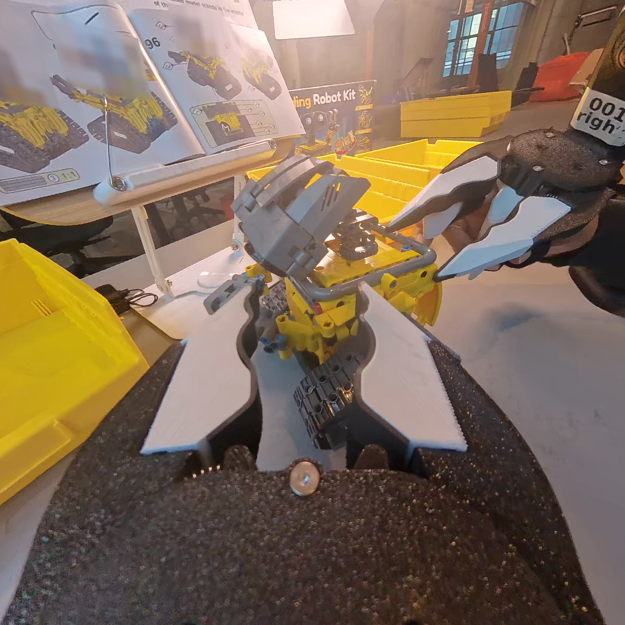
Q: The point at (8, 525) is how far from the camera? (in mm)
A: ~176 millimeters
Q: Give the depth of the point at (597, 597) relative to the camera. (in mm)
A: ~128 millimeters
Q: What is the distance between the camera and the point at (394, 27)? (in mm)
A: ~604 millimeters
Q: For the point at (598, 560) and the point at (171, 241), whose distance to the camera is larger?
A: the point at (171, 241)
